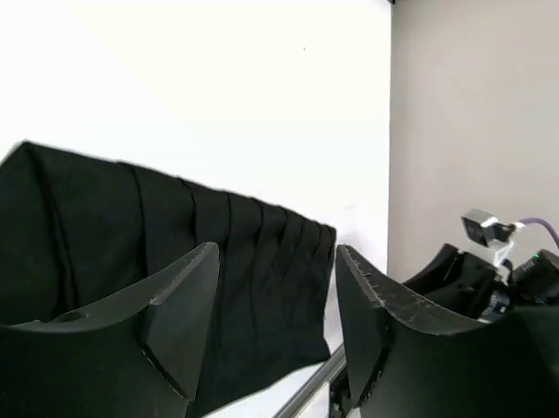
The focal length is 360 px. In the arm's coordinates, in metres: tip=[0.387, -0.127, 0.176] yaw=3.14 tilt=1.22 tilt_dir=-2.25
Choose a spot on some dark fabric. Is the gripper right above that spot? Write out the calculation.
Dark fabric: at (91, 225)
Going straight down, the gripper lands at: (77, 229)
Offset right in the image ≈ 0.008 m
Offset up in the image ≈ 0.002 m
Image right, in the arm's axes = (cos(yaw), sin(yaw)) = (cos(3.14), sin(3.14)) = (-1.000, 0.002)
Image up, in the arm's axes = (-sin(yaw), cos(yaw)) = (-0.002, -1.000)
Move = offset right × image right + offset up × image up = 0.008 × (-1.000, 0.002) + 0.002 × (-0.002, -1.000) = (-0.008, -0.002) m
New position = tip + move = (0.387, -0.127) + (-0.008, -0.002) = (0.379, -0.129) m
Distance to move = √((-0.008)² + (-0.002)²) = 0.008 m
Lined up (within 0.02 m)? 0.008 < 0.02, so yes
